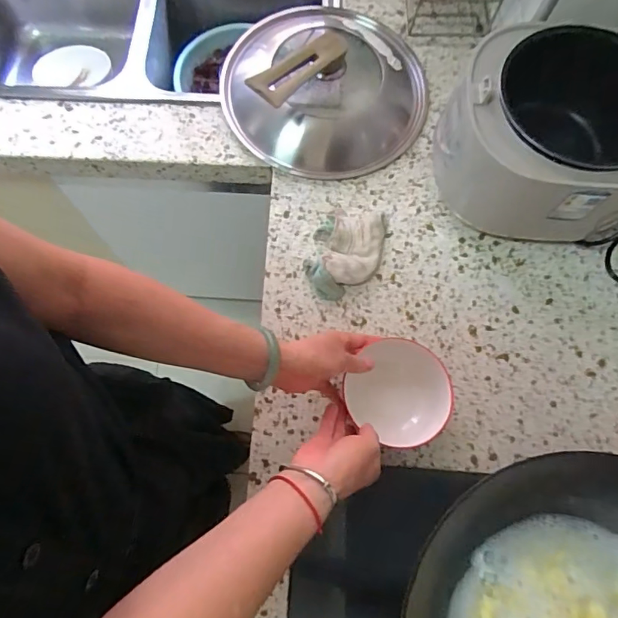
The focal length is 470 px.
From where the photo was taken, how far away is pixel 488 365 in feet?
2.115

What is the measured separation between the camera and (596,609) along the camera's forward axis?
0.484 metres

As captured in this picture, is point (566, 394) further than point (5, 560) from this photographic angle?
Yes

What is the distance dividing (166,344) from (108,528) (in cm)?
16.4

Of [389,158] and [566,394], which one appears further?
[389,158]

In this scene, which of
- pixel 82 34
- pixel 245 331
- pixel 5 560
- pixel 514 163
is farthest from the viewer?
pixel 82 34

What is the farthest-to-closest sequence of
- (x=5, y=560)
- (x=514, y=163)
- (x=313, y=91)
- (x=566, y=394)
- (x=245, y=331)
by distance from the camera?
(x=313, y=91) → (x=566, y=394) → (x=514, y=163) → (x=245, y=331) → (x=5, y=560)

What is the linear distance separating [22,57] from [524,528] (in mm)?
1250

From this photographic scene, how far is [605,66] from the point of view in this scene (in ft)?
2.003

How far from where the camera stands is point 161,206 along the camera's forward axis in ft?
2.676

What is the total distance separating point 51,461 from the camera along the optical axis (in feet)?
0.882

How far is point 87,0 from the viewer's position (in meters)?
0.946

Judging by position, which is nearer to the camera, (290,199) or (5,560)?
(5,560)

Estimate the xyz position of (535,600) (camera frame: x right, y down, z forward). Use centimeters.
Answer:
(21.5, 27.8, 48.0)

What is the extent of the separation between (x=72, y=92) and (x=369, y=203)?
511 mm

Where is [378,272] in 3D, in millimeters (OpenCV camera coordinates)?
(95, -54, 676)

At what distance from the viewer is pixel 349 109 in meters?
0.756

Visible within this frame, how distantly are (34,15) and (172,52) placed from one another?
31.2 cm

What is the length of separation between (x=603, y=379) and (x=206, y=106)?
69.1 centimetres

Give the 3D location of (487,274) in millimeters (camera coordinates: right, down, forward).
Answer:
(248, -51, 683)

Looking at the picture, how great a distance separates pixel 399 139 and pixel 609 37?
292 mm

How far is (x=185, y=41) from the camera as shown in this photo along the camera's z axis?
93.7 centimetres

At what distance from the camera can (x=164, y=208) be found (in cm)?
81.7
